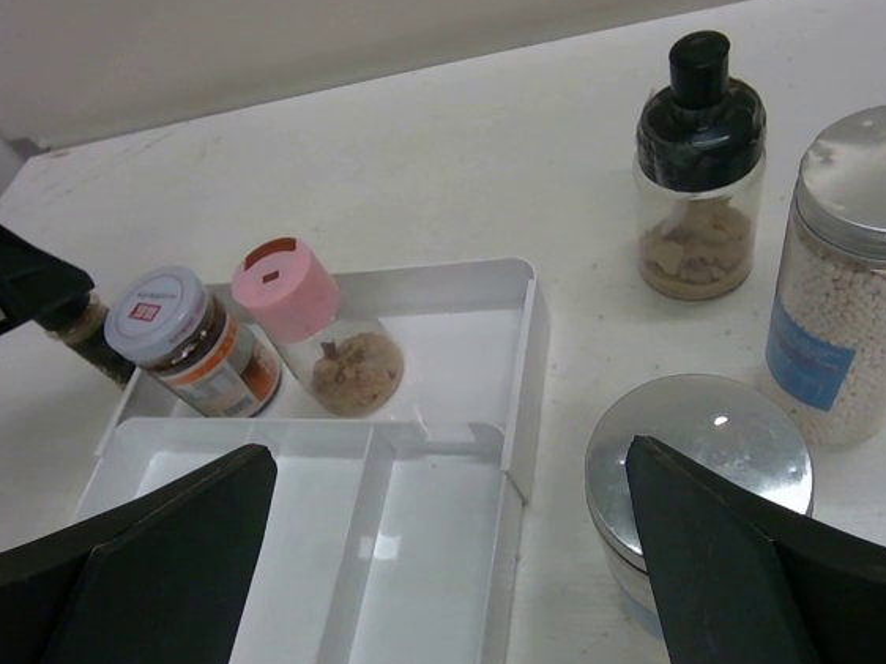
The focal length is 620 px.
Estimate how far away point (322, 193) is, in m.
0.528
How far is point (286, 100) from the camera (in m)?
0.632
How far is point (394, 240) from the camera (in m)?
0.468
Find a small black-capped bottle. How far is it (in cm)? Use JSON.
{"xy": [699, 160], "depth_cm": 28.3}
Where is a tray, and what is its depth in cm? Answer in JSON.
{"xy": [374, 636], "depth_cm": 31.1}
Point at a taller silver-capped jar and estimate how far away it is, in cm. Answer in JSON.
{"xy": [878, 234], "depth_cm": 18.5}
